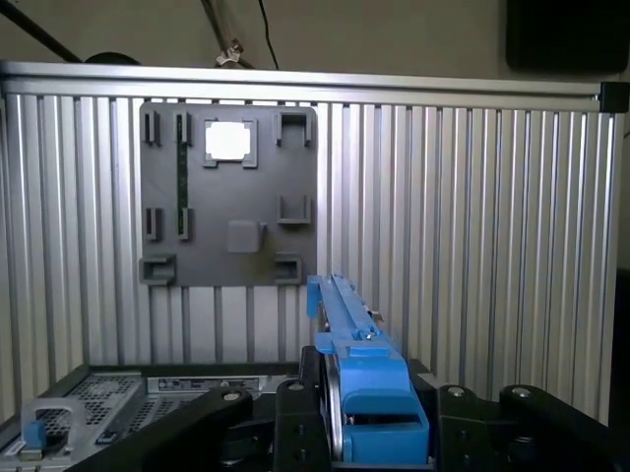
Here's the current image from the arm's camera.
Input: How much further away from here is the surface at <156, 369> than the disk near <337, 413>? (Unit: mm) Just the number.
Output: 348
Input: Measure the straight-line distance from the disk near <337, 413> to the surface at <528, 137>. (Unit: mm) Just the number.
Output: 525
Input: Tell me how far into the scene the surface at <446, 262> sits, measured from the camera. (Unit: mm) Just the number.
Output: 506
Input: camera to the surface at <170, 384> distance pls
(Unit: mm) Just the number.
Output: 459
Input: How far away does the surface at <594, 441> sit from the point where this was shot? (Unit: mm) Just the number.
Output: 89
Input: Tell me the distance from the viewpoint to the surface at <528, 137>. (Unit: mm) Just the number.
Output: 515
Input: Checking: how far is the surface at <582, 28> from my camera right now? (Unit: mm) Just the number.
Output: 1309
